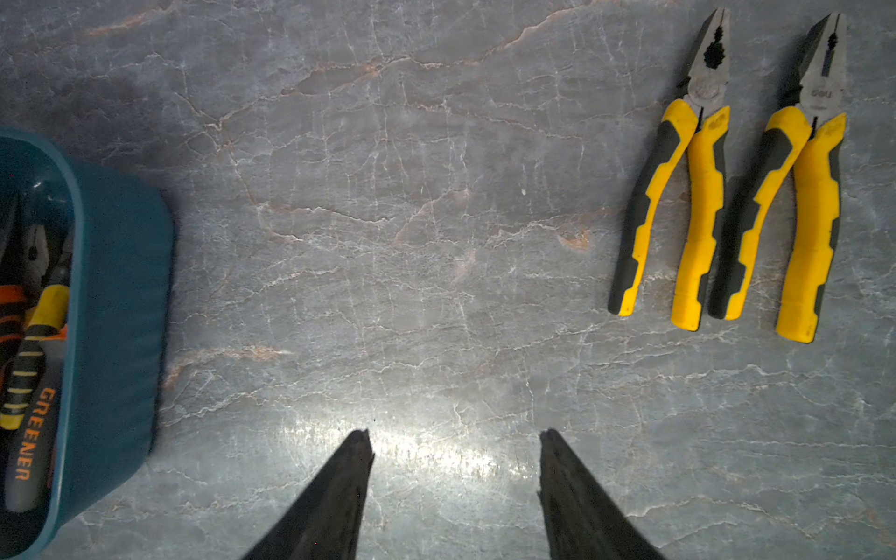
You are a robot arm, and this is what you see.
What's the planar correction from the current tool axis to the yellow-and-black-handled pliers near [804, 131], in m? 0.201 to the right, then 0.075 up
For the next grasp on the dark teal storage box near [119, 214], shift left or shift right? left
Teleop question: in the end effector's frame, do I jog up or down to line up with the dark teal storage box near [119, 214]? up
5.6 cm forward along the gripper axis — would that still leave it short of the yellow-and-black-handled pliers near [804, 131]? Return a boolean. true
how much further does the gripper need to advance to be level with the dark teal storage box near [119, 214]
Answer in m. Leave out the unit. 0.125
